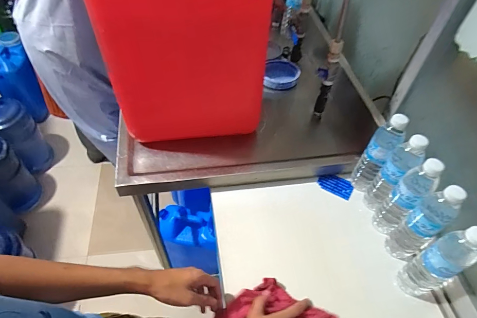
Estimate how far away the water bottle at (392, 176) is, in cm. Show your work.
Opposite edges: (364, 200), (426, 138)
Actual span ≈ 19.1 cm
Span in the image = √((426 − 364)² + (200 − 138)²) = 88 px
Focal length ≈ 300 px
Depth = focal length × actual span ÷ span in the image = 300 × 19.1 ÷ 88 = 65.1 cm
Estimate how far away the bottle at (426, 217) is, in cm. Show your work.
Opposite edges: (389, 254), (463, 188)
Actual span ≈ 19.3 cm
Span in the image = √((463 − 389)² + (254 − 188)²) = 99 px
Depth = focal length × actual span ÷ span in the image = 300 × 19.3 ÷ 99 = 58.5 cm
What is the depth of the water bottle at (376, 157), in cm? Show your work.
Opposite edges: (405, 115), (352, 185)
Actual span ≈ 19.9 cm
Span in the image = √((405 − 352)² + (185 − 115)²) = 88 px
Depth = focal length × actual span ÷ span in the image = 300 × 19.9 ÷ 88 = 67.8 cm
